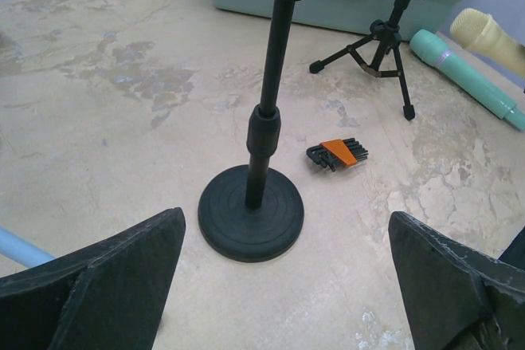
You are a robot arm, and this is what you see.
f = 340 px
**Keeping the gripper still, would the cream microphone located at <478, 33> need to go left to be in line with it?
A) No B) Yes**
B

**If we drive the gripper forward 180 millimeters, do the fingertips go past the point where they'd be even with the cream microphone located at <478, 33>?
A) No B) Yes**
A

